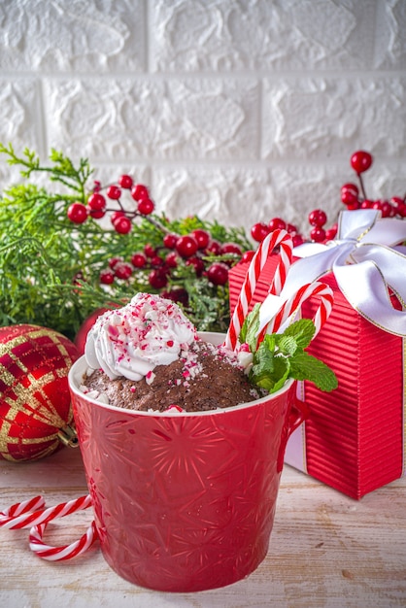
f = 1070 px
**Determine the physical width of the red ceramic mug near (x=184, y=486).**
Approximately 117 mm

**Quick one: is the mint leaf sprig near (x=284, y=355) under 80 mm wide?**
Yep

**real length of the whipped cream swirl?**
Approximately 51 mm

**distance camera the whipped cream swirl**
Approximately 501 mm

